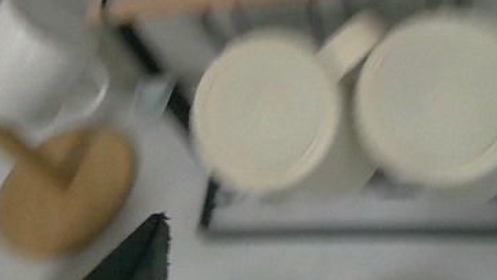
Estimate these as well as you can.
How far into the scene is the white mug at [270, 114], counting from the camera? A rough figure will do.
231 mm.
